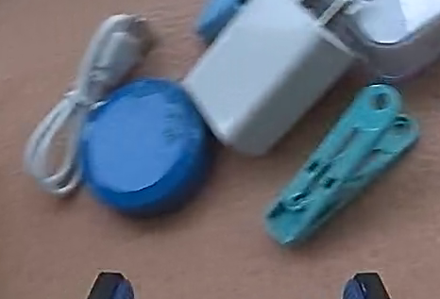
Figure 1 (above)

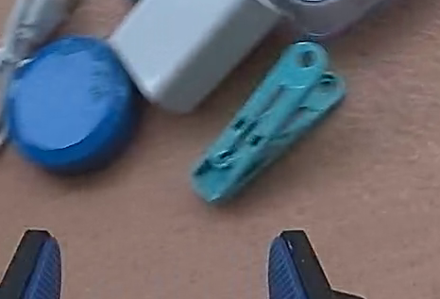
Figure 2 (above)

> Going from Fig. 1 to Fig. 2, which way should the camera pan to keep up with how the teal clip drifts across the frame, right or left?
left
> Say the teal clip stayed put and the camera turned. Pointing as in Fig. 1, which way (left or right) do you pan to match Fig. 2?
right
